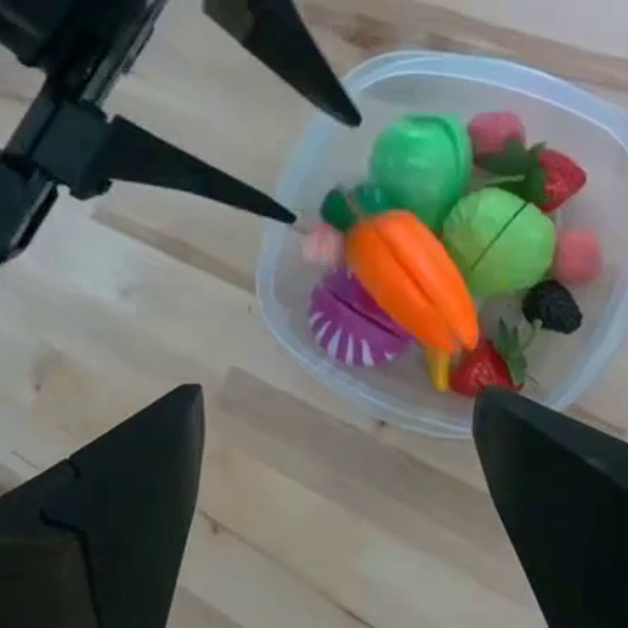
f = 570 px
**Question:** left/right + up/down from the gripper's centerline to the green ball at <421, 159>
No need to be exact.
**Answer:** right: 4 centimeters, up: 3 centimeters

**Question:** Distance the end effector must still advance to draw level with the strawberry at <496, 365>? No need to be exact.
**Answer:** 16 centimeters

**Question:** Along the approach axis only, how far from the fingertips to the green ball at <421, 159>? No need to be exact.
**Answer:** 18 centimeters

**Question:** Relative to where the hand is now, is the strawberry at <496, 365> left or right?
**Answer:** right

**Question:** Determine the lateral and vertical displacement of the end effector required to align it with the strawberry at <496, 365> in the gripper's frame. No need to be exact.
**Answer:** right: 9 centimeters, down: 7 centimeters

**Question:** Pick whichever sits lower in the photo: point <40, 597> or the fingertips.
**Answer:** point <40, 597>

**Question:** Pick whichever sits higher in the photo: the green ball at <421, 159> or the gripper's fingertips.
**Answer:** the green ball at <421, 159>

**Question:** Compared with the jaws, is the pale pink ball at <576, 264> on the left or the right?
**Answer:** right

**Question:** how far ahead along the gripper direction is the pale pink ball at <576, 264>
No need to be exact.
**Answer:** 17 centimeters

